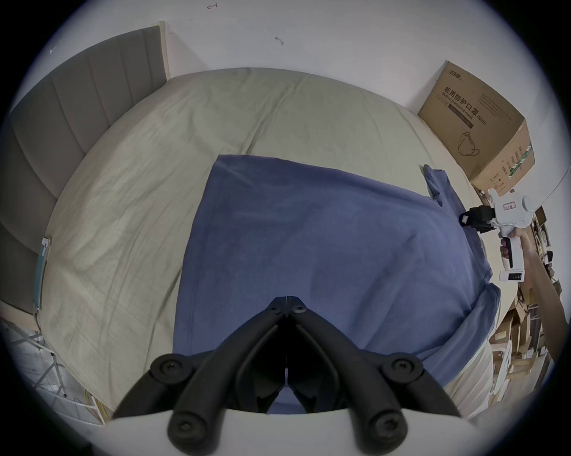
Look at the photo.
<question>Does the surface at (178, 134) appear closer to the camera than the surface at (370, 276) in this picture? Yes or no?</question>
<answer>No</answer>
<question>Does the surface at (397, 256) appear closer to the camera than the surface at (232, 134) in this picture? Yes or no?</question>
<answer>Yes</answer>
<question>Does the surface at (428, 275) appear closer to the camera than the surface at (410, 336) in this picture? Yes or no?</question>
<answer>No</answer>
